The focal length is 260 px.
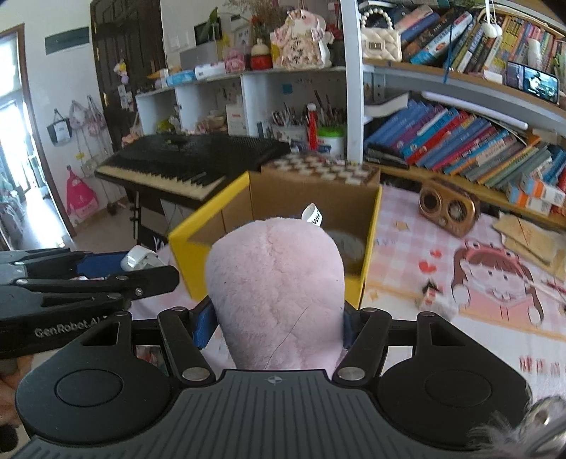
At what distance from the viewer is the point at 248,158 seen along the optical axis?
756 mm

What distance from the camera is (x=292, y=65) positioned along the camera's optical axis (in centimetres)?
61.2

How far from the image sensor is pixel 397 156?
0.657 metres

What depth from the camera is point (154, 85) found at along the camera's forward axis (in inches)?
47.39

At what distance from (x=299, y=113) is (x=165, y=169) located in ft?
1.749

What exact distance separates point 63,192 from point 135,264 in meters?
2.521

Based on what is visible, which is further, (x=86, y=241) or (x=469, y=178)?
(x=86, y=241)

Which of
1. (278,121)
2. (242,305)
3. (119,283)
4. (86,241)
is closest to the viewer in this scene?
(242,305)

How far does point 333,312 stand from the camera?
0.334ft

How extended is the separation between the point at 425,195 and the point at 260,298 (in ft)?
1.708

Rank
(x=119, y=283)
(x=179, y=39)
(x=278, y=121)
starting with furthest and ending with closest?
(x=179, y=39) > (x=278, y=121) > (x=119, y=283)

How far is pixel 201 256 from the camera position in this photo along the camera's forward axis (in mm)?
305

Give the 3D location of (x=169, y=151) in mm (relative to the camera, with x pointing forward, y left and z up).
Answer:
(931, 400, 321)

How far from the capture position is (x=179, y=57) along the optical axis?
116.4 cm

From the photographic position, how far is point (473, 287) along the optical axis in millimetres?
339

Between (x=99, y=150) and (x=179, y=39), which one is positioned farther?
(x=99, y=150)

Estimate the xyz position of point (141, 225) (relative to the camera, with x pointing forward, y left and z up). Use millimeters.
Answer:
(1316, 722, 50)

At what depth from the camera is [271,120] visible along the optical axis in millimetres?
952

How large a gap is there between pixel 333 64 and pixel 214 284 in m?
0.743

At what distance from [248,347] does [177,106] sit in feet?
4.241

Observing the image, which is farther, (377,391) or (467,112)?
(467,112)

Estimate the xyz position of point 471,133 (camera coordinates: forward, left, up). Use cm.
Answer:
(51.2, -52.1, 26.6)

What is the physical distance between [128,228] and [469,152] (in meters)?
2.284
